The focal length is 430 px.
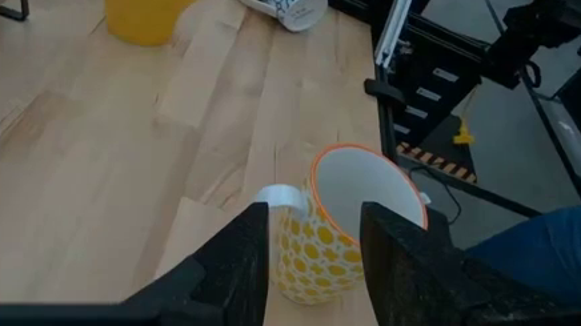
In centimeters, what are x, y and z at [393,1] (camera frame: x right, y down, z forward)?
(15.6, -24.3, 64.5)

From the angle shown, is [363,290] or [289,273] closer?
[289,273]

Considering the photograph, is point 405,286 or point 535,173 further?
point 535,173

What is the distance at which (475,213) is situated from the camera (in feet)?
6.655

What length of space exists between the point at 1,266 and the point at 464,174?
216.3 centimetres

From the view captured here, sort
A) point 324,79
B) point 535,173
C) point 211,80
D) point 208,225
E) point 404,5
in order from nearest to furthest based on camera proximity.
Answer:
point 208,225 → point 211,80 → point 324,79 → point 404,5 → point 535,173

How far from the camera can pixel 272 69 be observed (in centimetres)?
51.4

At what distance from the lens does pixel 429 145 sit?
2.195m

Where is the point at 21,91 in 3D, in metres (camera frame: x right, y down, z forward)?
(-0.223, -0.060, 0.350)

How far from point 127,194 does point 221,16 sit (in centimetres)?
29.8

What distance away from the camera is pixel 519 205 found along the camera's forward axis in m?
2.181

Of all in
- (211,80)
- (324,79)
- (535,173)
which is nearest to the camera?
(211,80)

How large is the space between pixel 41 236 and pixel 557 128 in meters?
3.099

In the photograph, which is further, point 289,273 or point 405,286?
point 289,273

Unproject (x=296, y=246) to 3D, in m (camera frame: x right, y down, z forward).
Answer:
(0.004, 0.056, 0.288)

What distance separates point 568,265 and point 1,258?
787 millimetres

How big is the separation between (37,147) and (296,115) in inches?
10.03

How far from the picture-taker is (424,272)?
0.071m

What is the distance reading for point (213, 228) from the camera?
346mm

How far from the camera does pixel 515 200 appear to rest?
2.190 meters

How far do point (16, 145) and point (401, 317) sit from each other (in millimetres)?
332

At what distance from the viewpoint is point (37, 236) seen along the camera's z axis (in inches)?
11.27

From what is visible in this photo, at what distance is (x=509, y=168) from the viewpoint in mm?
2369
